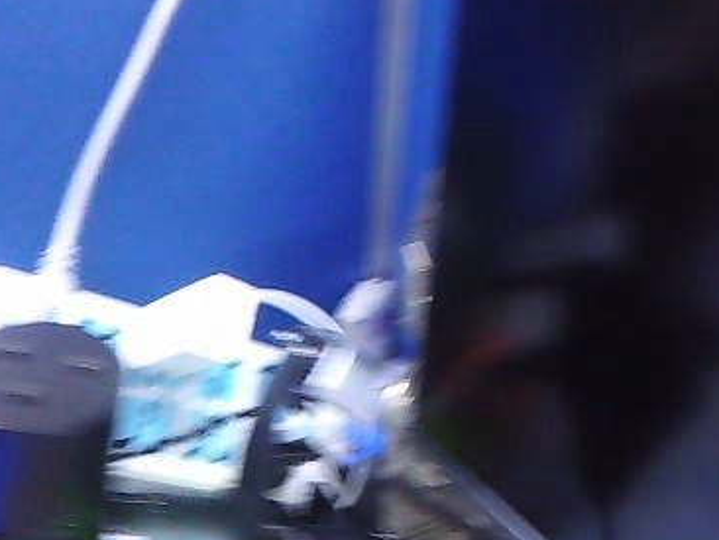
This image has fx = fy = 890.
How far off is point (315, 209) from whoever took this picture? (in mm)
672

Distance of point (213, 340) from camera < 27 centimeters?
No

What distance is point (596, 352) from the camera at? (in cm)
32.8

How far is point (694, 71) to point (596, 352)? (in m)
0.115

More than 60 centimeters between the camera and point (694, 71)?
No

